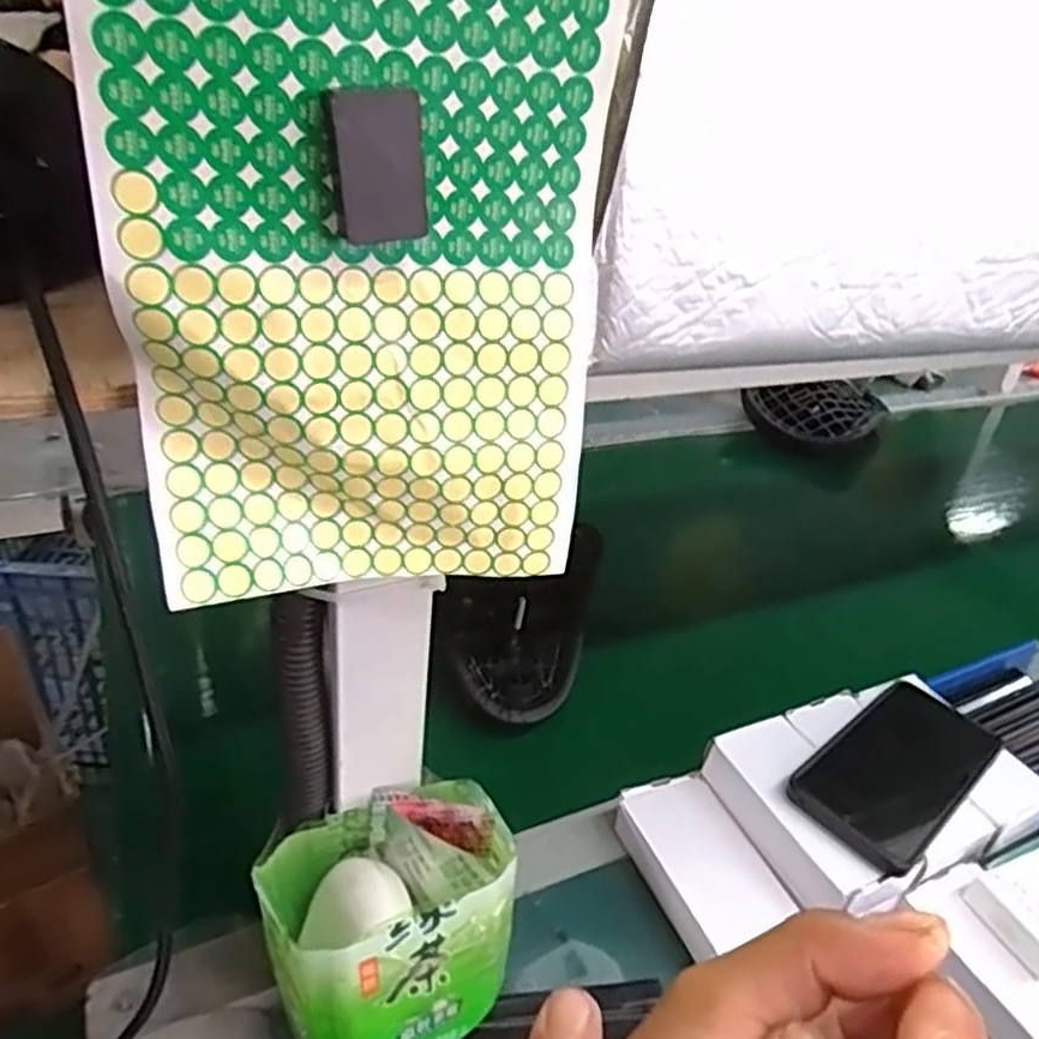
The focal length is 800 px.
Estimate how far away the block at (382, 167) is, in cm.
22.5
